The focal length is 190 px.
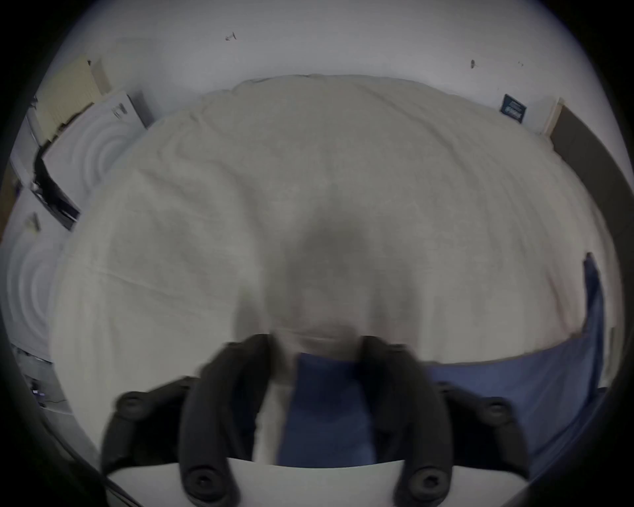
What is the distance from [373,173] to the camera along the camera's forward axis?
166 mm

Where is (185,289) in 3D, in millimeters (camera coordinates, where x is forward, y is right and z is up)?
(123, -104, -28)

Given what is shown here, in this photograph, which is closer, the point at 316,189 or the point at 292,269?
the point at 292,269

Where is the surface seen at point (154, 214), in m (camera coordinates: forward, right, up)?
(0.168, -0.198, 0.049)

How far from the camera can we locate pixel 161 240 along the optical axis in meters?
0.15

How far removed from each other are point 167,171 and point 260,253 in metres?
0.24

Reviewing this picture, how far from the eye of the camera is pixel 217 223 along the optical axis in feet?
0.49

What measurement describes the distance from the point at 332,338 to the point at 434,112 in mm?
448

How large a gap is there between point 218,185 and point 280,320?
153mm

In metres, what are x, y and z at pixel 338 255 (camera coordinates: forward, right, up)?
(0.128, 0.014, -0.001)

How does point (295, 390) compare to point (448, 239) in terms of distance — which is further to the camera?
point (448, 239)

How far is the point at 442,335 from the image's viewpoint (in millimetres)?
98

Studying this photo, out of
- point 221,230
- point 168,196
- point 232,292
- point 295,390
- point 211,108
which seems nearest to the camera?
point 295,390

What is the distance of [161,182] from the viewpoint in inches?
7.80

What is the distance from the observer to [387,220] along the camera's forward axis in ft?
0.46

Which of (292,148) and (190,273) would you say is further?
(292,148)

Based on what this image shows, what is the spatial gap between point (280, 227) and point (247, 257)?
1.34 inches

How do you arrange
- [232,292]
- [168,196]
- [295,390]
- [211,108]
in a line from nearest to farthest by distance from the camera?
[295,390] < [232,292] < [168,196] < [211,108]

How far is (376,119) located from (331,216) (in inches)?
8.43

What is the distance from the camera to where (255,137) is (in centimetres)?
22.0

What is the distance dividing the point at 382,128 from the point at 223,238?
246 mm

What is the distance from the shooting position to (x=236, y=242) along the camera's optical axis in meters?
0.14

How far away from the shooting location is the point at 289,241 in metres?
0.14
